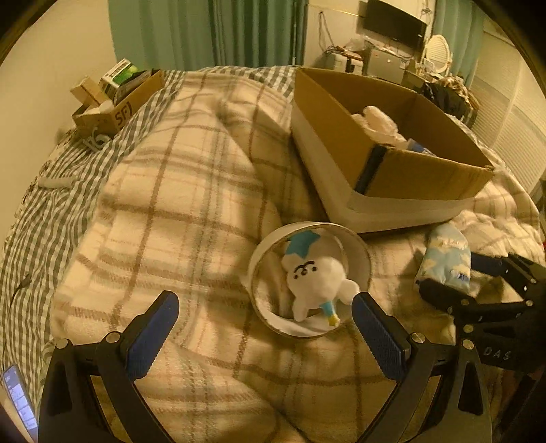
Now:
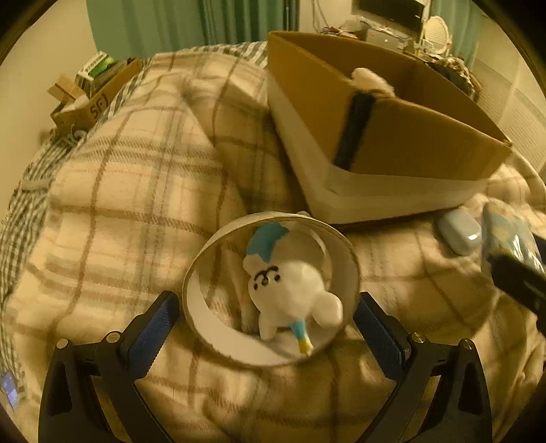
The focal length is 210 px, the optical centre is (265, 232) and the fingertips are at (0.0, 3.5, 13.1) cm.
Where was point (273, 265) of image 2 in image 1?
[309, 260]
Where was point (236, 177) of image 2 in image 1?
[271, 194]
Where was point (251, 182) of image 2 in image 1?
[281, 199]
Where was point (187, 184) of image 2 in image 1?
[234, 197]
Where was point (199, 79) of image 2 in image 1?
[231, 102]
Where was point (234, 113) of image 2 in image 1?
[266, 138]
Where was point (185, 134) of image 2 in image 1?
[230, 154]
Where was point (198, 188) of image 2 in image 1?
[243, 201]
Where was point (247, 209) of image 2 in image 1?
[281, 220]
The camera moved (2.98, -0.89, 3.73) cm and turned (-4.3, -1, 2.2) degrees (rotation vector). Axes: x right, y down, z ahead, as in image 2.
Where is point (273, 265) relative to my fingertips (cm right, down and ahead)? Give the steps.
In image 1: (309, 260)
Lens distortion: small
Corrected for the turn = (309, 260) rotated by (4.3, 1, -2.2) degrees = (313, 242)
Parallax in x = 313 − 273 = 40 px
Pixels from centre = 313 − 265 = 48 px
Depth = (focal length × move right − pixels from centre × move ahead) ÷ parallax = (210 × 2.98 − 48 × 3.73) ÷ 40 = (625.8 − 179.04) ÷ 40 = 446.76 ÷ 40 = 11.2 cm
Right of the camera = (x − centre x) × depth ÷ focal length = (273 − 265) × 11.2 ÷ 210 = 0.4 cm
Down from the camera = (y − centre y) × depth ÷ focal length = (265 − 232) × 11.2 ÷ 210 = 1.8 cm
Offset = (right, down, depth) − fingertips = (0.4, 1.8, 11.2) − (0.0, 3.5, 13.1) = (0.4, -1.7, -1.9) cm
Between the fingers? no
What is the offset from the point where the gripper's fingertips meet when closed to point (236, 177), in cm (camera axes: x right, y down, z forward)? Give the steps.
In image 1: (271, 194)
Lens distortion: small
Corrected for the turn = (271, 194) rotated by (4.3, 1, -2.2) degrees = (273, 177)
Parallax in x = 273 − 236 = 37 px
Pixels from centre = 273 − 265 = 8 px
Depth = (focal length × move right − pixels from centre × move ahead) ÷ parallax = (210 × 2.98 − 8 × 3.73) ÷ 37 = (625.8 − 29.84) ÷ 37 = 595.96 ÷ 37 = 16.1 cm
Right of the camera ≈ -2.3 cm
Down from the camera ≈ -4.4 cm
Offset = (right, down, depth) − fingertips = (-2.3, -4.4, 16.1) − (0.0, 3.5, 13.1) = (-2.3, -7.9, 3.0) cm
Between the fingers? no
